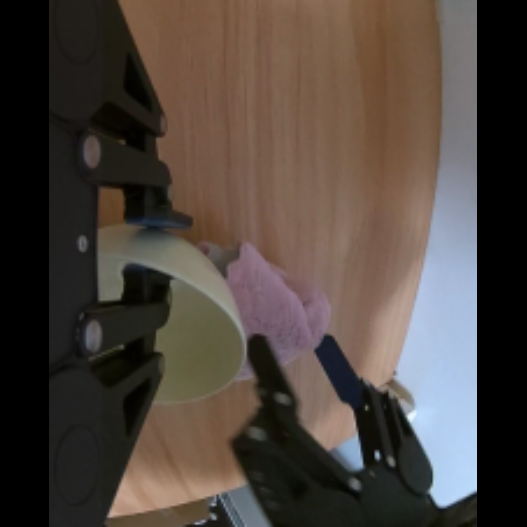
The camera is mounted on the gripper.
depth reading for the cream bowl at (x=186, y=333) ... 6.8 in
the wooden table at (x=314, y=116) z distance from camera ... 8.7 in
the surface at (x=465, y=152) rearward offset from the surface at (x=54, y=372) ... 8.5 in
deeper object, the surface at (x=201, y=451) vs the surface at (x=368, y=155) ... the surface at (x=201, y=451)
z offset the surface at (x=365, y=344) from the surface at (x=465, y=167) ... 4.1 in
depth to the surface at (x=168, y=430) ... 11.4 in
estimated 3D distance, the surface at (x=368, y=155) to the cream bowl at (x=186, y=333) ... 8.3 in
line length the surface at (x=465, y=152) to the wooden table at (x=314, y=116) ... 6.9 in
